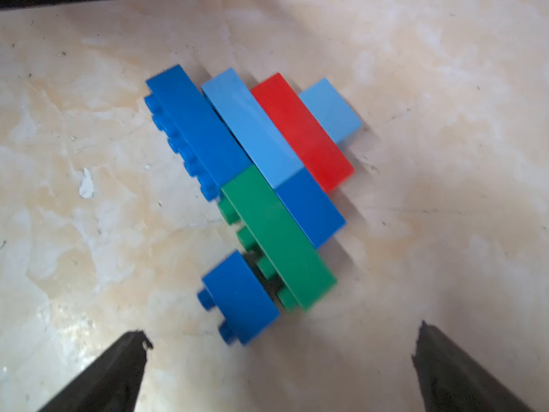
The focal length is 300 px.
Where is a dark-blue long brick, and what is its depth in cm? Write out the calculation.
Position in the image: (194, 124)
Edge pixels: (156, 75), (229, 181)
Size in pixels = √((229 − 156)² + (181 − 75)²) = 129 px
Real size ≈ 6.5 cm
Distance = focal length × real size / size in pixels = 300 × 6.5 / 129 = 15.1 cm
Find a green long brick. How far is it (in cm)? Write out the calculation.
Position in the image: (277, 235)
Edge pixels: (233, 179), (315, 302)
Size in pixels = √((315 − 233)² + (302 − 179)²) = 148 px
Real size ≈ 6.3 cm
Distance = focal length × real size / size in pixels = 300 × 6.3 / 148 = 12.8 cm
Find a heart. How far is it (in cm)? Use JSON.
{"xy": [264, 180], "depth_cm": 14.3}
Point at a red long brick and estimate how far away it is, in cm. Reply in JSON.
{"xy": [302, 132], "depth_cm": 15.1}
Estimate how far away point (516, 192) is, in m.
0.185
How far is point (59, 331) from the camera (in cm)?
14.4
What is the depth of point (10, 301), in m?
0.146
